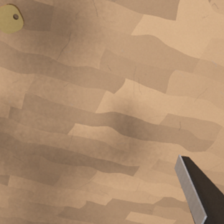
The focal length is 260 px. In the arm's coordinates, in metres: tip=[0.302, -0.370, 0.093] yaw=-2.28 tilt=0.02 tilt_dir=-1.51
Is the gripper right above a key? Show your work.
Key: at (0, 22)
Going straight down, the gripper lands at: (77, 51)
Gap right in the picture ≈ -0.054 m
Gap up in the picture ≈ 0.022 m
Picture right, in the arm's axes = (cos(yaw), sin(yaw)) = (cos(-2.28), sin(-2.28)) = (-0.651, -0.759)
Picture up, in the arm's axes = (-sin(yaw), cos(yaw)) = (0.759, -0.651)
Move = gap right × picture right + gap up × picture up = -0.054 × (-0.651, -0.759) + 0.022 × (0.759, -0.651) = (0.052, 0.027) m
Target = tip + move = (0.302, -0.370) + (0.052, 0.027) = (0.354, -0.343) m
Distance to move = √(0.052² + 0.027²) = 0.059 m
Lined up (within 0.02 m)? 0.059 ≥ 0.02, so no
